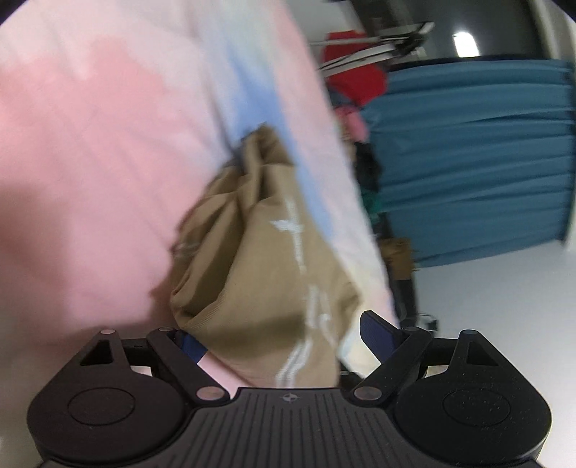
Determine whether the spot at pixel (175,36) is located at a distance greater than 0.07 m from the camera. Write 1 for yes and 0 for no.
1

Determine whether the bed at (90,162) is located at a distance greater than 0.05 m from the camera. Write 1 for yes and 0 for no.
1

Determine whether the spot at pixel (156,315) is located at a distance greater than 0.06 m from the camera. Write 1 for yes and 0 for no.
1

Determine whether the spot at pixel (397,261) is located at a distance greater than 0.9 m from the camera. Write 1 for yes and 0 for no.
1

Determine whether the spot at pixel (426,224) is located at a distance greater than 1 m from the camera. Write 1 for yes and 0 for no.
1

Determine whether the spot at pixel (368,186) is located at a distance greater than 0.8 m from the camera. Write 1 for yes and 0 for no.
1

